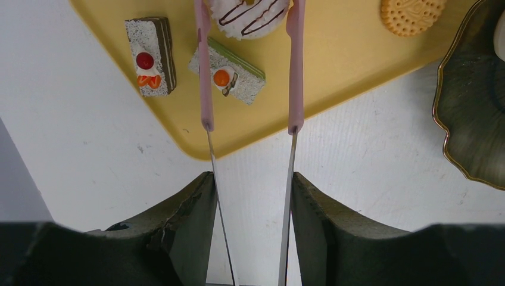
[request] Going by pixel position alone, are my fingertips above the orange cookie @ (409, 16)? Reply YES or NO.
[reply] NO.
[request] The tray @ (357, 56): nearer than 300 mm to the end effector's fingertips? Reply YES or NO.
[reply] YES.
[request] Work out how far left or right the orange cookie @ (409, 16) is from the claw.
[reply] Right by 128 mm.
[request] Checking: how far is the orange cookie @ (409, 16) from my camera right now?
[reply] 211 mm.
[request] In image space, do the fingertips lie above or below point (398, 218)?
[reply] Above.
